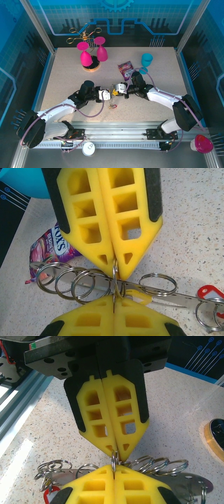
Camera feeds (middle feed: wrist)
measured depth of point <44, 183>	35.7 centimetres.
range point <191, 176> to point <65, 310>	32.8 centimetres.
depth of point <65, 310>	29.9 centimetres.
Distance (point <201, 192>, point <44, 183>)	32.1 centimetres.
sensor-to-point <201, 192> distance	24.4 centimetres.
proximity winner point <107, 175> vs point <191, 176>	Point <107, 175>.
